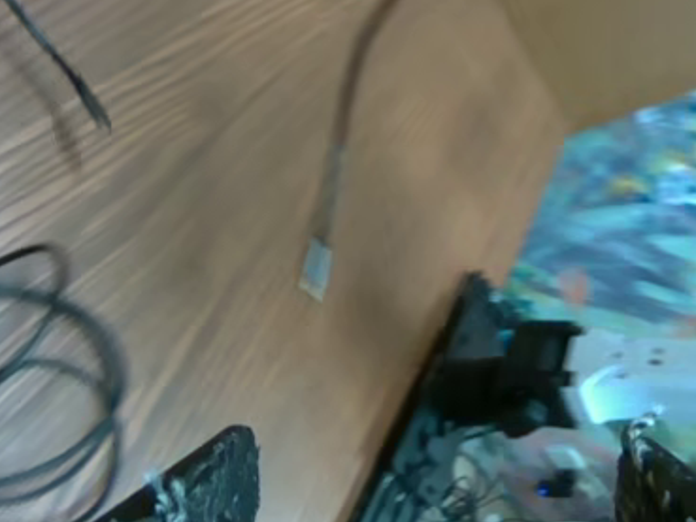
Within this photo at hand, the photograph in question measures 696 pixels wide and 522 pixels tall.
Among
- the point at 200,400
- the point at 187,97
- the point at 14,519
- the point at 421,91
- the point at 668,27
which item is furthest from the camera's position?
the point at 668,27

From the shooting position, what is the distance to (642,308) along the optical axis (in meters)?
1.133

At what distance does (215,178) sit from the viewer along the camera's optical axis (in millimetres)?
500

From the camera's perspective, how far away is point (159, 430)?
434 mm

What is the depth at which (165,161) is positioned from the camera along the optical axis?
18.73 inches

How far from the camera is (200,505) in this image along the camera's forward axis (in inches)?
3.05

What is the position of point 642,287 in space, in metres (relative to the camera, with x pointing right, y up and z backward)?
(0.560, -0.051, -1.099)

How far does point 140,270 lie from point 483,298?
36.0 cm

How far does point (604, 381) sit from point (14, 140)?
427 millimetres

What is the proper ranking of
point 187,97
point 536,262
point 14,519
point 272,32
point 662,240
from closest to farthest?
1. point 14,519
2. point 187,97
3. point 272,32
4. point 662,240
5. point 536,262

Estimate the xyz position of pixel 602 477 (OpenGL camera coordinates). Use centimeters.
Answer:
(69.7, -59.8, -160.6)

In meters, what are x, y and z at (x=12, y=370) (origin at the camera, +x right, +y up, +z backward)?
(-0.190, -0.063, -0.387)

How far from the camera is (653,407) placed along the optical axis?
41.2 cm

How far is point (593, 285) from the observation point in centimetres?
115.8

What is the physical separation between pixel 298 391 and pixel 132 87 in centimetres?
26.3

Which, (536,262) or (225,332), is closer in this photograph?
(225,332)

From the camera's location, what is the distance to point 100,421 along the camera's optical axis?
41.2cm

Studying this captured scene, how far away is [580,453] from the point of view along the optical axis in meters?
1.583

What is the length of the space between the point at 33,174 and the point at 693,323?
43.61 inches

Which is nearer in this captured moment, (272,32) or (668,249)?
(272,32)

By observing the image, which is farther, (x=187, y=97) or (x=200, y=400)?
(x=187, y=97)

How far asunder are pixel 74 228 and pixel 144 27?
0.169 metres

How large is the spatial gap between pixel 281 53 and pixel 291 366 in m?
0.282
